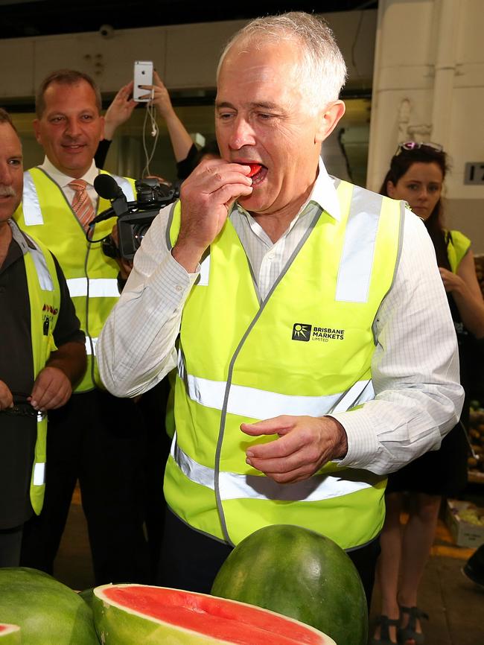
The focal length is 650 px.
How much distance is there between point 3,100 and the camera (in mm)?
6805

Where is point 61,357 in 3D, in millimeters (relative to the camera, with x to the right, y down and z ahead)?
(-584, 112, 2105)

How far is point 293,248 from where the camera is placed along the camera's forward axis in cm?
134

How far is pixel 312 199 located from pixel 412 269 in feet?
0.80

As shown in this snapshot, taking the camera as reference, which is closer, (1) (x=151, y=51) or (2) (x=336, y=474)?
(2) (x=336, y=474)

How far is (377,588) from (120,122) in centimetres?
263

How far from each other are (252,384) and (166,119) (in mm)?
2095

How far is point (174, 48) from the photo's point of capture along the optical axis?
6.14 metres

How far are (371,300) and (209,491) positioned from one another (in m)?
0.50

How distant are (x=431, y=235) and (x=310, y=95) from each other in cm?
156

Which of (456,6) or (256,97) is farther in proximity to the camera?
(456,6)

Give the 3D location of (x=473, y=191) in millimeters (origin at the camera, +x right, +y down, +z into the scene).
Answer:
(1758, -990, 4934)

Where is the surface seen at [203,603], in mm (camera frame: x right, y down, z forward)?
(-41, 298, 691)

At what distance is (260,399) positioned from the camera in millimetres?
1264

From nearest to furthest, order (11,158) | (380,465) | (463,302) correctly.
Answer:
(380,465) → (11,158) → (463,302)

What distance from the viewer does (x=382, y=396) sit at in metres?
1.22

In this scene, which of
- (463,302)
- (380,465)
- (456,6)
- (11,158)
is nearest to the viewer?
(380,465)

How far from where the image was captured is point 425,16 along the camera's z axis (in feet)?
16.0

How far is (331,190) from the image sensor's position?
1.35 m

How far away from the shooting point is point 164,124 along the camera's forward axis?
723 cm

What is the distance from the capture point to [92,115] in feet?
8.64

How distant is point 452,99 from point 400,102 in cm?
38
